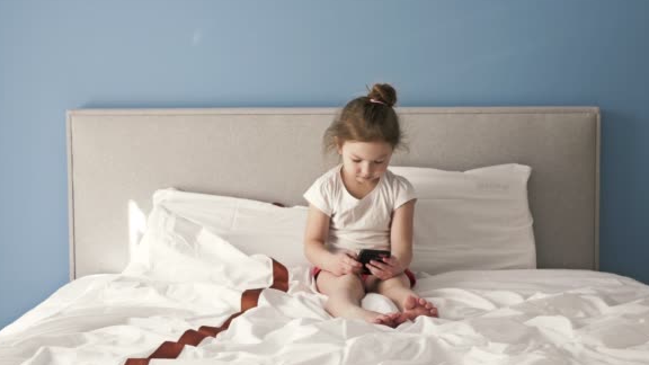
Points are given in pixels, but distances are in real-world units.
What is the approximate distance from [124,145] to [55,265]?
576 millimetres

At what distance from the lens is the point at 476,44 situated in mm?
2770

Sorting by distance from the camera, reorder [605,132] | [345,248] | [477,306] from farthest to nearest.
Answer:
[605,132] → [345,248] → [477,306]

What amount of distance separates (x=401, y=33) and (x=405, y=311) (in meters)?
1.28

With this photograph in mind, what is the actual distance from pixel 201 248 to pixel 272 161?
0.46 meters

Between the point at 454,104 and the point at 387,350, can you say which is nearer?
the point at 387,350

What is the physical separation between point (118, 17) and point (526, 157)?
1590 millimetres

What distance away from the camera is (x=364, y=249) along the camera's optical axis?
2204 millimetres

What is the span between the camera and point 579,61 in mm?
2756

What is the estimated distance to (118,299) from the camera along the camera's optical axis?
2.10 meters

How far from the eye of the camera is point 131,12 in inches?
112

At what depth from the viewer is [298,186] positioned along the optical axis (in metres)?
2.71

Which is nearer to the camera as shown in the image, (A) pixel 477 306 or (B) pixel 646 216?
(A) pixel 477 306

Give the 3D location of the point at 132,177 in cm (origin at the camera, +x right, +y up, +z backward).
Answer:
(-70, 2, -277)

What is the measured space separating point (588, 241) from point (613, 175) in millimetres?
275

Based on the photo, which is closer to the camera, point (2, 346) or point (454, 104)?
point (2, 346)

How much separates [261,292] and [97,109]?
1.20 metres

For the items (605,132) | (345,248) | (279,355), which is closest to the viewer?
(279,355)

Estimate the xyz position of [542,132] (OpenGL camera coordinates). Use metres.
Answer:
(0.77, 0.18, -2.67)

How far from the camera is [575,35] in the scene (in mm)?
2746

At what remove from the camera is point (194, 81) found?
285cm

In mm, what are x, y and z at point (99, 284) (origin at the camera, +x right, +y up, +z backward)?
(-679, -308, -2294)

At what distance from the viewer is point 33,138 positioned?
114 inches
